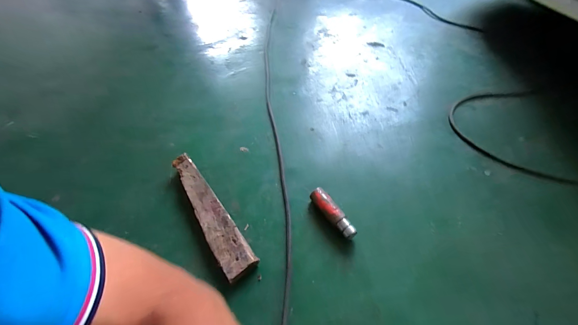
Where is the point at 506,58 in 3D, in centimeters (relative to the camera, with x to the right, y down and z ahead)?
(94.8, -45.2, 109.7)

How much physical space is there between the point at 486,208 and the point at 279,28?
117.5cm

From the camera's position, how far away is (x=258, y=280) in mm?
554

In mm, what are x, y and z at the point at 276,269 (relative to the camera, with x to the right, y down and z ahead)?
(-28, 241, 567)

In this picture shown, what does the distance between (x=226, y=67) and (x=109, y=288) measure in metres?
1.082

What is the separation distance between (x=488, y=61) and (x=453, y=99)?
422 mm

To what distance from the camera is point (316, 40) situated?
1191 millimetres

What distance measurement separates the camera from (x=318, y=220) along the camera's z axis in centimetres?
62.5

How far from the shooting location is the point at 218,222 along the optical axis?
60.3cm

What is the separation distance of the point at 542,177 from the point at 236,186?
856 millimetres

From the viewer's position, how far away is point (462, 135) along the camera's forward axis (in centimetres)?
79.7

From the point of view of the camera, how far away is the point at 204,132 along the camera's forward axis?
2.824ft

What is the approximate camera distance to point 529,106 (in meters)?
0.891

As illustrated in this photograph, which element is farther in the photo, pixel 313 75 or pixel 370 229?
pixel 313 75

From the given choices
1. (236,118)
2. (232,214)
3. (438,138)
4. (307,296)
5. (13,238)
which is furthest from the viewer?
(236,118)

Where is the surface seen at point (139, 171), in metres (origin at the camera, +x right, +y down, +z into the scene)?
(-0.455, 0.028, 0.766)

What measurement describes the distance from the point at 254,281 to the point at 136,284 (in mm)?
408

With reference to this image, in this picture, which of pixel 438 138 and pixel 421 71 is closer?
pixel 438 138

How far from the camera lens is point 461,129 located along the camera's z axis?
0.809 meters

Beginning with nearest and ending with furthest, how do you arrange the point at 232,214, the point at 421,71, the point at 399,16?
the point at 232,214
the point at 421,71
the point at 399,16

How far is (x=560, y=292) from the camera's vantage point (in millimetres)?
519

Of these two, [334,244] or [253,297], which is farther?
[334,244]

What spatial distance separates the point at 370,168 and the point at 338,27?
0.877 meters
